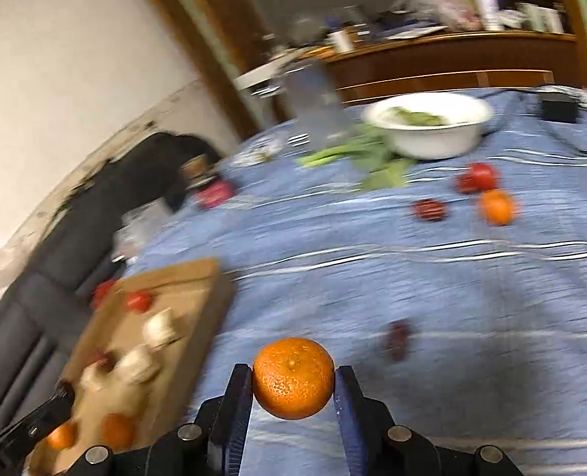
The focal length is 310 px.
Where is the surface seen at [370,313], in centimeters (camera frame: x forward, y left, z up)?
(22.3, -5.8, -5.5)

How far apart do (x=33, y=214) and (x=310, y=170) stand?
1.270 m

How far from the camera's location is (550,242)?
0.190 metres

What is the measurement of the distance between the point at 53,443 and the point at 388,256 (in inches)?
17.18

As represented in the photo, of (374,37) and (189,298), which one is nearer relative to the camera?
(189,298)

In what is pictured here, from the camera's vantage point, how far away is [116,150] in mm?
1279

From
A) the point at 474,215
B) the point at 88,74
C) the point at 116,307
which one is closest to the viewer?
the point at 474,215

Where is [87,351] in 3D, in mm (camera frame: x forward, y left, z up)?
(322, 271, -137)

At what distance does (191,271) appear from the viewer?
32.4 centimetres

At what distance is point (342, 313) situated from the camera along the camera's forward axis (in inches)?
9.23

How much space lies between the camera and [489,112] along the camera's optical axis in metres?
0.291

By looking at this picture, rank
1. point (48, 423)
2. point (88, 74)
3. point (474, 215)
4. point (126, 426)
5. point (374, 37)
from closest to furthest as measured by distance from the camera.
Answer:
point (48, 423) < point (126, 426) < point (474, 215) < point (374, 37) < point (88, 74)

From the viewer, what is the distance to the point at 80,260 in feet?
3.227

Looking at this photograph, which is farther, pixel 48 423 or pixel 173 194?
pixel 173 194

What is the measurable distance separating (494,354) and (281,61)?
1.149 metres

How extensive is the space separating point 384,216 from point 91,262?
43.69 inches

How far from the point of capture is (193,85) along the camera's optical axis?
5.068 feet

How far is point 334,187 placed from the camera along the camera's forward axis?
38.3cm

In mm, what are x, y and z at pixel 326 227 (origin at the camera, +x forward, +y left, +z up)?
(327, -34, 12)

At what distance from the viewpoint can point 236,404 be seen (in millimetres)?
80

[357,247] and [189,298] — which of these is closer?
[357,247]

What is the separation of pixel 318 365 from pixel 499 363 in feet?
0.423

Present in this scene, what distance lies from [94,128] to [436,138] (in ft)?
4.819
